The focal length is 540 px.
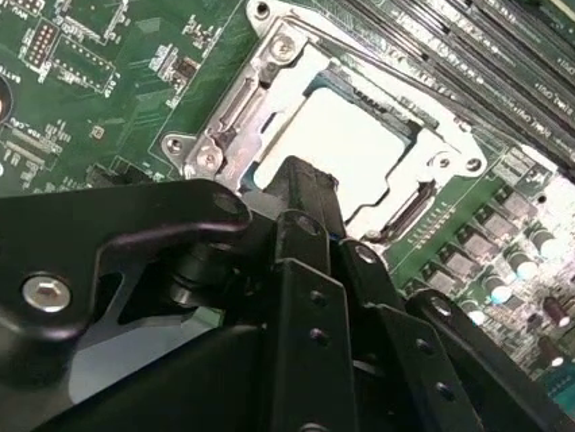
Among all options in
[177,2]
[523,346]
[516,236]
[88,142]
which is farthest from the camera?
[523,346]

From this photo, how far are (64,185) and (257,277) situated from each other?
0.409ft

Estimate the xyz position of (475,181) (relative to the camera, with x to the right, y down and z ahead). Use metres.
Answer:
(0.071, -0.013, 0.205)

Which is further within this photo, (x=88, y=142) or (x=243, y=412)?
(x=88, y=142)

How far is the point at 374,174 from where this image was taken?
194 mm

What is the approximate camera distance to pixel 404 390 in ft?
0.276

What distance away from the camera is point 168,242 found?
96mm

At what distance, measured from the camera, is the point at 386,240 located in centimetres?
21.0

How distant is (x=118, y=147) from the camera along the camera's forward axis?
19.5cm

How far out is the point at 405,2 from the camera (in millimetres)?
172

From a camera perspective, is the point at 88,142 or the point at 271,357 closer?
the point at 271,357

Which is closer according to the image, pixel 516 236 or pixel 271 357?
pixel 271 357

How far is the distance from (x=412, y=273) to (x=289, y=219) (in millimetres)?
116

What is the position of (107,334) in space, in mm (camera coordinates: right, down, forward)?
(-32, 21, 93)

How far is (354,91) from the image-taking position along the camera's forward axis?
184mm

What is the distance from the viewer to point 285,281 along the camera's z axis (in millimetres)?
93

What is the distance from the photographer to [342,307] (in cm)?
9.4

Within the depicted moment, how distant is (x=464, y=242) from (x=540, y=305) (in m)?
0.054

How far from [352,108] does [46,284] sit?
13.1cm

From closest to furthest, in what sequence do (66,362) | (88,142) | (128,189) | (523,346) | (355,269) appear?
1. (66,362)
2. (128,189)
3. (355,269)
4. (88,142)
5. (523,346)

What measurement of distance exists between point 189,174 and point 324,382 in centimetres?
13.4

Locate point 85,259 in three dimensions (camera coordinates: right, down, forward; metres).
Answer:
(-0.030, 0.007, 0.078)
